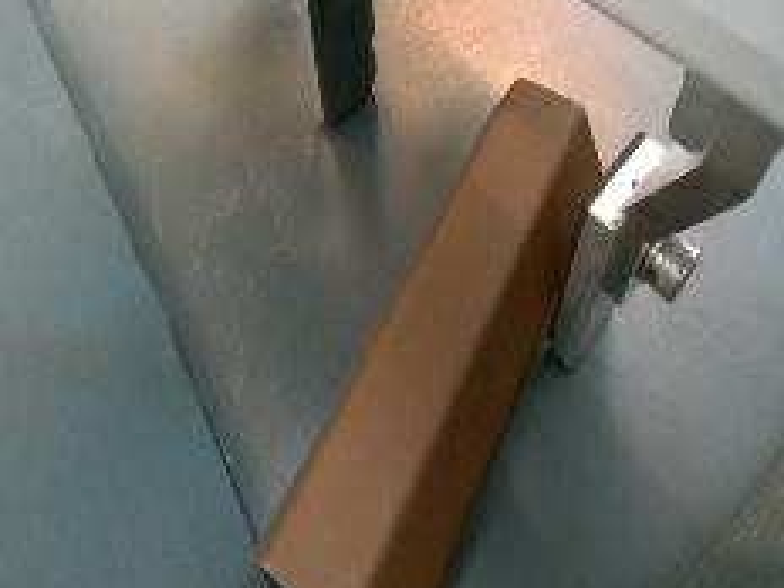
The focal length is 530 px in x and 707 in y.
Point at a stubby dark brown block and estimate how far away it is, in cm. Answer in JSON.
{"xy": [366, 535], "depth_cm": 9.1}
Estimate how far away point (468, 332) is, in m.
0.113
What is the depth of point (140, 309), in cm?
12.8
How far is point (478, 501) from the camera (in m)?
0.118
